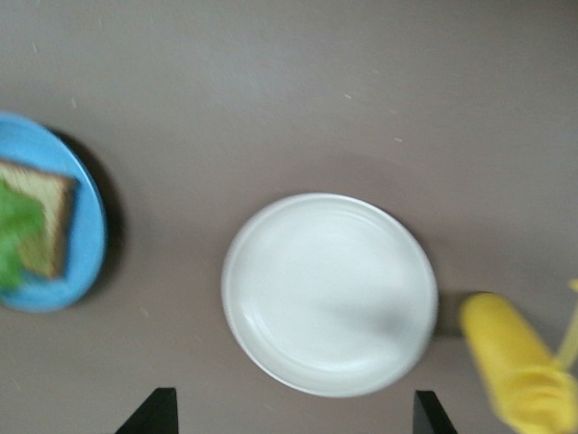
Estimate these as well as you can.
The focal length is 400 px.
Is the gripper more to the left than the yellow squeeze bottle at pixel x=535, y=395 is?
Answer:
yes
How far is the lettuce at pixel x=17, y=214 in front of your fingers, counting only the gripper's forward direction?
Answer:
240 mm
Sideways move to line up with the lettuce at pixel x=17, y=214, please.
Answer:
290 mm left
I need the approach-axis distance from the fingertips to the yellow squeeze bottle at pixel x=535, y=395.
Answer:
65 mm
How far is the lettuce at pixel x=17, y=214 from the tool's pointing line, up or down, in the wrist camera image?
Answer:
70 mm up
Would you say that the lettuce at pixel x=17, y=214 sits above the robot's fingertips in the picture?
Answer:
yes
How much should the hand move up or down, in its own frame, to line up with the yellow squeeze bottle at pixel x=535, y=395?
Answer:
32 mm down
